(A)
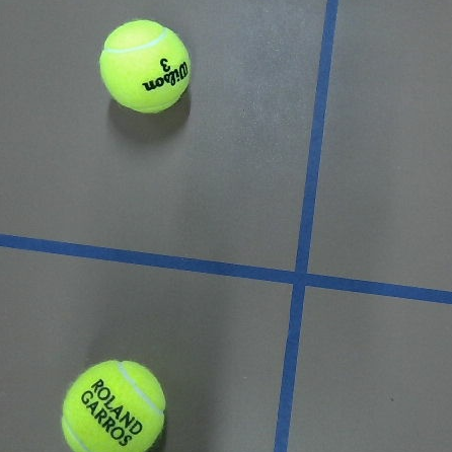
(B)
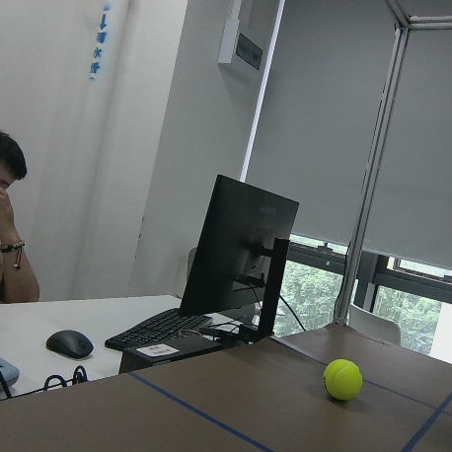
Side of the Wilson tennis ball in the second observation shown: right.
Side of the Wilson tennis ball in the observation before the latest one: left.
